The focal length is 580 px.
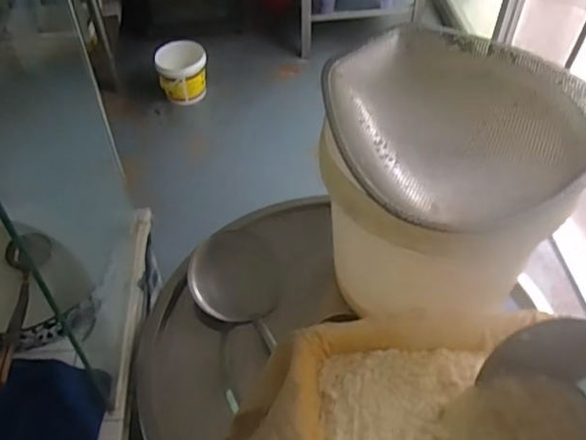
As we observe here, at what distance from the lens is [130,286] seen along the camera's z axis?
828 mm

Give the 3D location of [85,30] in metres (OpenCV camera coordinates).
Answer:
(-0.748, -0.683, 2.051)

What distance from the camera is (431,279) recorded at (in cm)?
64.9

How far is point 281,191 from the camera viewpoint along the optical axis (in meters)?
2.259

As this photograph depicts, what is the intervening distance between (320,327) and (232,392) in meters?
0.172

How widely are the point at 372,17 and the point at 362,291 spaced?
173.8cm

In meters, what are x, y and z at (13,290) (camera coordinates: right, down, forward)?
(-0.368, 0.093, 0.738)

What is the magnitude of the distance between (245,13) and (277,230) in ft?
6.060

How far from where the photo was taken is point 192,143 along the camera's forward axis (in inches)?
86.35

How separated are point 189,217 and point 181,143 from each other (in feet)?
0.925

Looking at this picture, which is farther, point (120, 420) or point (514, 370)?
point (120, 420)

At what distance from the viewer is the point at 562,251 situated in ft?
5.883

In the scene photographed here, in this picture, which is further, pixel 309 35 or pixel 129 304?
pixel 309 35

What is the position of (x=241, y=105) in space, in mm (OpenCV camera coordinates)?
(-201, -439, 2248)

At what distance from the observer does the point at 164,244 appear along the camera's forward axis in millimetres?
2094

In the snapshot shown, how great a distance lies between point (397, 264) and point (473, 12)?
2163 millimetres

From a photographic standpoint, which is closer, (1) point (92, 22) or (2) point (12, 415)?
(2) point (12, 415)

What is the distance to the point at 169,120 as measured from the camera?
217.0cm

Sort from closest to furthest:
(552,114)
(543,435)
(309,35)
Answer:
(543,435)
(552,114)
(309,35)

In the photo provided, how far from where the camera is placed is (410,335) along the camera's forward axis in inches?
25.24

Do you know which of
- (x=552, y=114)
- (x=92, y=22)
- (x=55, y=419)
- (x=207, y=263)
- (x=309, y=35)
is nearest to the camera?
(x=552, y=114)

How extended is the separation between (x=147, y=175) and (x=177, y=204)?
15.4 centimetres

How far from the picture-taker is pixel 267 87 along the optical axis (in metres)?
2.273
